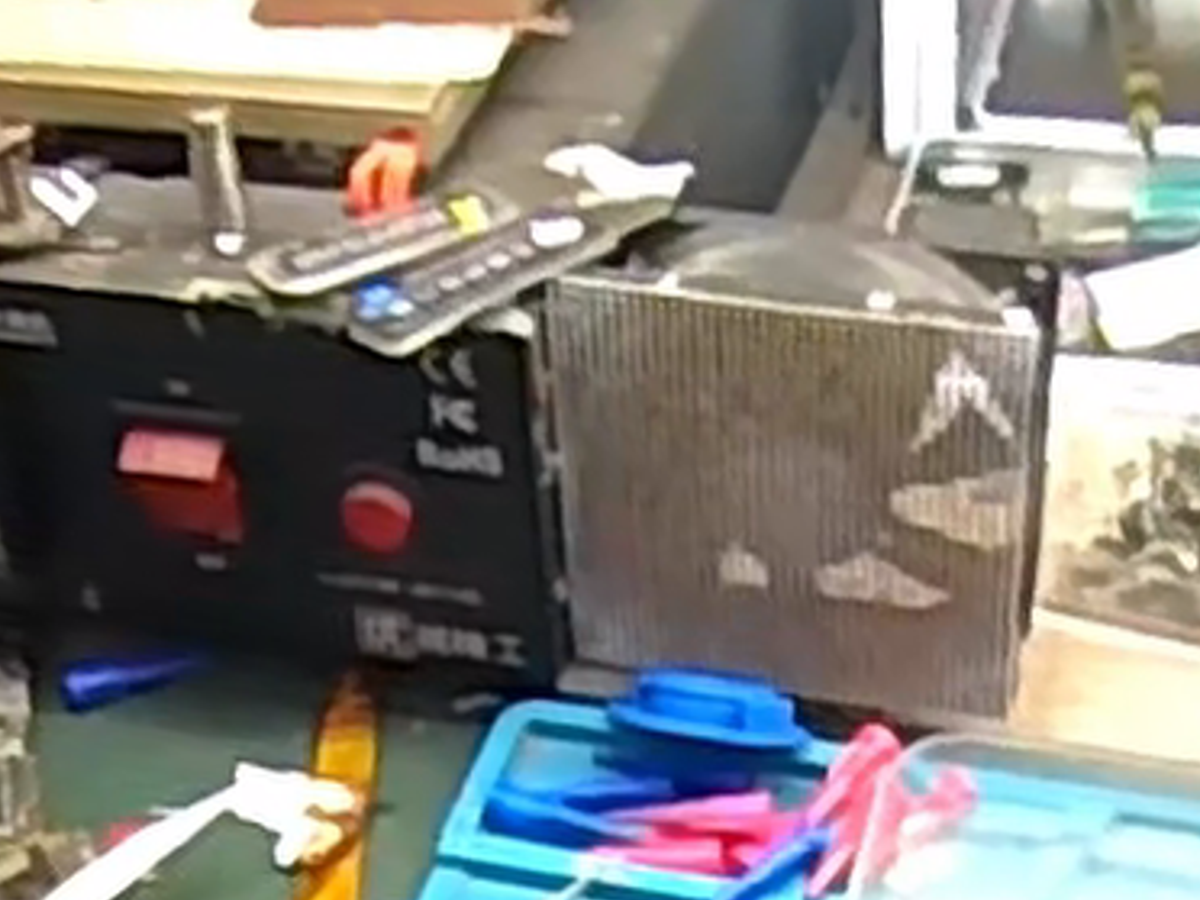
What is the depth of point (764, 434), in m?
0.391
